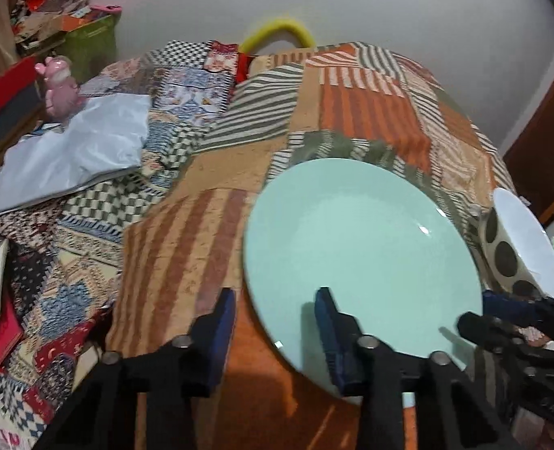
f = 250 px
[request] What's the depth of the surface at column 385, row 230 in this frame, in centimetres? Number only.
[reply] 17.4
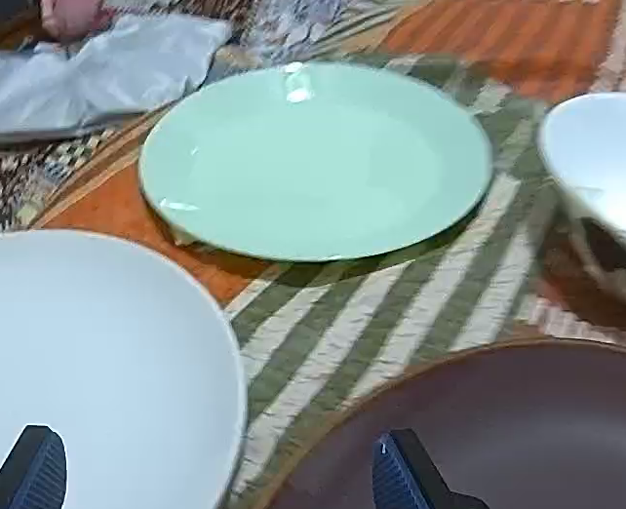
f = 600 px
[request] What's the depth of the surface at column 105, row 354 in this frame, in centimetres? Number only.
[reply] 22.8
